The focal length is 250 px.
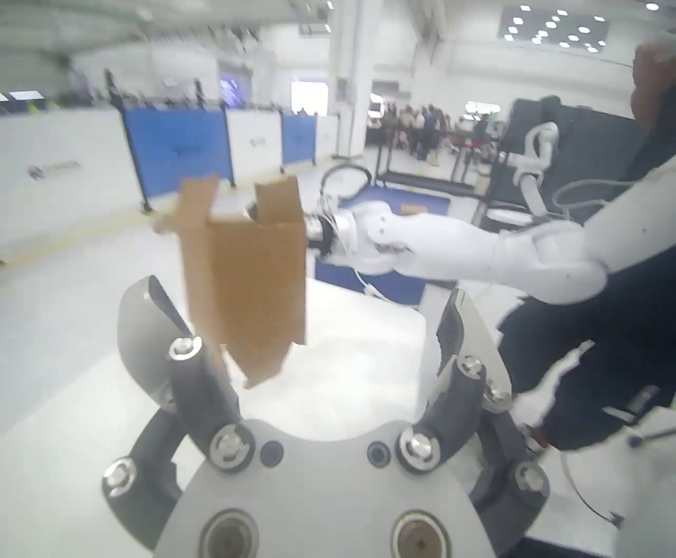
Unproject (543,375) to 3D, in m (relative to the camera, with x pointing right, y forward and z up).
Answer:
(0.729, 0.818, -0.326)

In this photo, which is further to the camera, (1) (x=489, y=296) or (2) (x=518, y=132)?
(2) (x=518, y=132)

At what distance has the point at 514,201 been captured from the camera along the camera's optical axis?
295.8 centimetres

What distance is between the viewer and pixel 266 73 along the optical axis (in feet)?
19.035

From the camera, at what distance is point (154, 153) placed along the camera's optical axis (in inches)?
107.10

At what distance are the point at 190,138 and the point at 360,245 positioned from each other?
3.602 metres

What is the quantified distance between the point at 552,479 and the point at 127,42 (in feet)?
25.496

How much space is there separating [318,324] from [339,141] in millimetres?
6438

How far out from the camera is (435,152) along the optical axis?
5026mm

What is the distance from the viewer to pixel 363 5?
4384mm

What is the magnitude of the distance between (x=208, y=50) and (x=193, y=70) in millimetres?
576

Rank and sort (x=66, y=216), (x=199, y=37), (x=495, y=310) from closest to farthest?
(x=495, y=310)
(x=66, y=216)
(x=199, y=37)

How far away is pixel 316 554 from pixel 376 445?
0.024 meters

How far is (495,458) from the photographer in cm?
6.8

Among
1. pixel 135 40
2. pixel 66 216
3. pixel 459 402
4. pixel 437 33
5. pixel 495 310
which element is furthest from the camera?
pixel 437 33

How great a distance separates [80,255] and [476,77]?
7.753m

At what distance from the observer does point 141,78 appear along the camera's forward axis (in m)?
4.337

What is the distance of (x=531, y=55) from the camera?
4.600 metres

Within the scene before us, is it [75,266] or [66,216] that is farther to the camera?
[66,216]

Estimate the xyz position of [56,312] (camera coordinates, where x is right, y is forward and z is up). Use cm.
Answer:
(-181.3, 157.0, -21.9)

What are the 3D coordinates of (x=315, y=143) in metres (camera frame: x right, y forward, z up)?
(-0.271, 5.449, 2.950)

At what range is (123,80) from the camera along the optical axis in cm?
415.2

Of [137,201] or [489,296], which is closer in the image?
[489,296]
